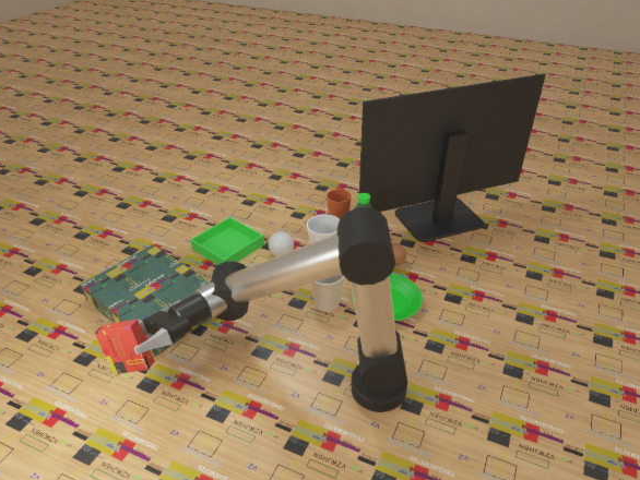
Query: Q: distance between the tray at (x=227, y=241) and the box at (x=142, y=288)?
[A] 0.4 m
[B] 0.2 m
[C] 0.6 m
[D] 0.3 m
Result: [D]
Query: distance camera the ball at (x=281, y=243)
[A] 4.7 m
[B] 2.0 m
[C] 1.3 m
[D] 3.1 m
Result: [C]
Query: Determine the distance from the monitor at (x=445, y=151) to the point at (x=226, y=278).
[A] 0.3 m
[B] 1.3 m
[C] 0.7 m
Result: [C]
Query: Depth of the tray at (x=227, y=241) from the viewer?
[A] 1.4 m
[B] 0.7 m
Result: [A]
Query: depth of the box at (x=142, y=288)
[A] 0.3 m
[B] 0.6 m
[C] 1.2 m
[D] 0.1 m
Result: [C]
Query: Which is nearer in depth, the point at (x=226, y=278) or the point at (x=465, y=210)?
[A] the point at (x=226, y=278)
[B] the point at (x=465, y=210)
Result: [A]
Query: Between the point at (x=438, y=387) and the ball at (x=281, y=243), what's the distance?
[A] 0.5 m
[B] 1.0 m
Result: [A]
Query: Tell me how far into the scene the point at (x=438, y=387) sits, measured from the camera.
[A] 0.2 m
[B] 1.0 m
[C] 0.4 m
[D] 0.6 m
Result: [B]
